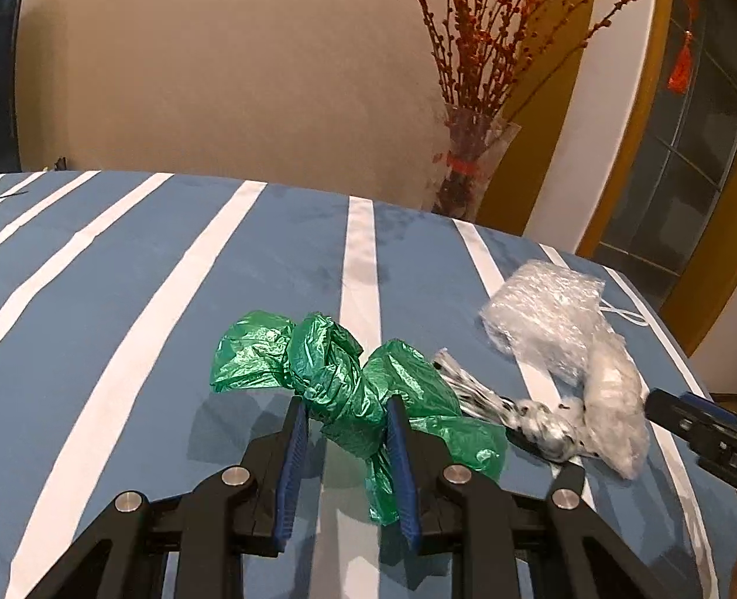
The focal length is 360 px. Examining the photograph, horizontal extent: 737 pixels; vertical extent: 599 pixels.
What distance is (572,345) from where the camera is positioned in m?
0.237

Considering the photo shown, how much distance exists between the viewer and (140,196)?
0.341m

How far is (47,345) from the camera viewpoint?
0.160 metres

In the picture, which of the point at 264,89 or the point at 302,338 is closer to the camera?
the point at 302,338

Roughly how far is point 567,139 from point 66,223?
995mm

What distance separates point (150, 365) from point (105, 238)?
0.579ft

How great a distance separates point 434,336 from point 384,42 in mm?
701

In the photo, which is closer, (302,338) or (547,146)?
(302,338)

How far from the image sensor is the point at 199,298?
22.9 centimetres

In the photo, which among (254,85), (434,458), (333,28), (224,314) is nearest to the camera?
(434,458)

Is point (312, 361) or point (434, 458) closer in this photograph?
point (434, 458)

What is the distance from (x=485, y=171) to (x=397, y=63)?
372 mm

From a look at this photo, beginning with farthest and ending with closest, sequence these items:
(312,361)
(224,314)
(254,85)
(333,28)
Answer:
(254,85) > (333,28) > (224,314) > (312,361)

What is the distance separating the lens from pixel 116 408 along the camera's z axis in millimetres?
147

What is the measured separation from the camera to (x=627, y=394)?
18.8 cm

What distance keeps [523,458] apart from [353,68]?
2.577 feet

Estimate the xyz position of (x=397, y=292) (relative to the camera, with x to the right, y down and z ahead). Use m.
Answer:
(0.023, -0.006, 0.285)

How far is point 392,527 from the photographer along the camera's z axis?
13.7 cm

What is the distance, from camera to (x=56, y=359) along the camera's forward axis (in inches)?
6.11

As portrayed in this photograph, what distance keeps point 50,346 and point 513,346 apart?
1.055ft

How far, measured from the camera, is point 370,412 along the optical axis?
113 mm

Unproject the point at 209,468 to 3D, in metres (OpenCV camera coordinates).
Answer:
(-0.071, 0.076, 0.139)

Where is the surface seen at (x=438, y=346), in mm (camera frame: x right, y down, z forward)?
(48, 32, 244)
